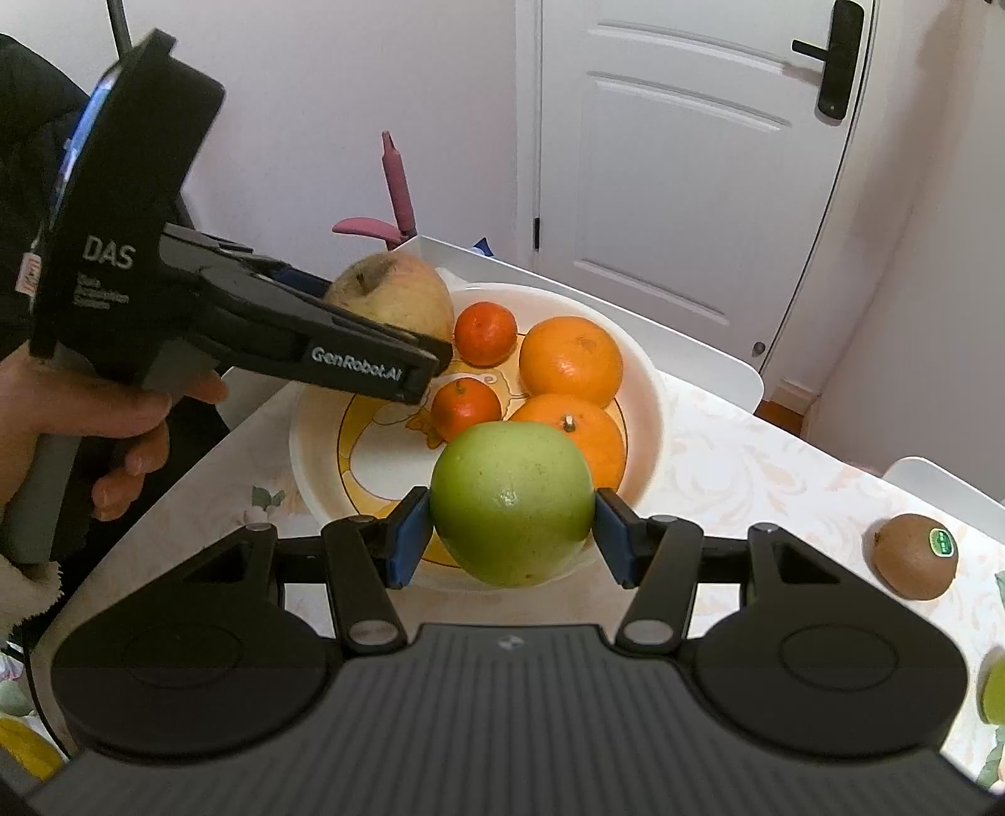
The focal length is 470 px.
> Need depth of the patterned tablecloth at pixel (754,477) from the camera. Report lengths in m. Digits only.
0.239
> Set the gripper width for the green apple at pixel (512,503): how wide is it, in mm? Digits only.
45
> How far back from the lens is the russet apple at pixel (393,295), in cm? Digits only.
21.0
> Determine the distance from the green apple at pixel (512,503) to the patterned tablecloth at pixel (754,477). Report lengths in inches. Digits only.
7.4
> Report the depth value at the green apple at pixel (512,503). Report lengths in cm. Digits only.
11.5
